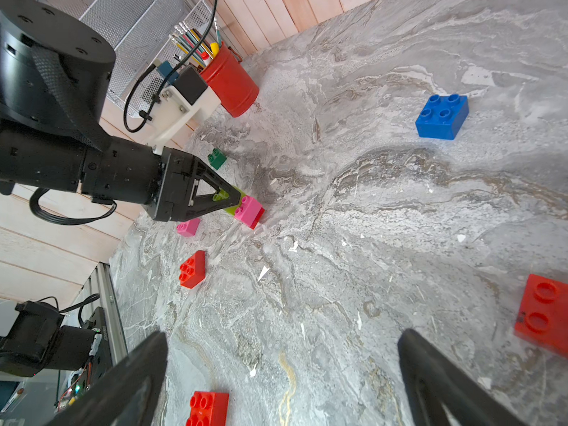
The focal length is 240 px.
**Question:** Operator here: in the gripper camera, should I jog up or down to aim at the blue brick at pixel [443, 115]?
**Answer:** Up

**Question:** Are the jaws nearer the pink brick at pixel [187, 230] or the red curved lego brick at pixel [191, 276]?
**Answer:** The red curved lego brick

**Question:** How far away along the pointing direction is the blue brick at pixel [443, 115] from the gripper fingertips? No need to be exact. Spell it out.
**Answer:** One hundred seventy-two millimetres

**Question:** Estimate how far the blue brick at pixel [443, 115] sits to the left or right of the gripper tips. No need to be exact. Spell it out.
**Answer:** One hundred forty-four millimetres right

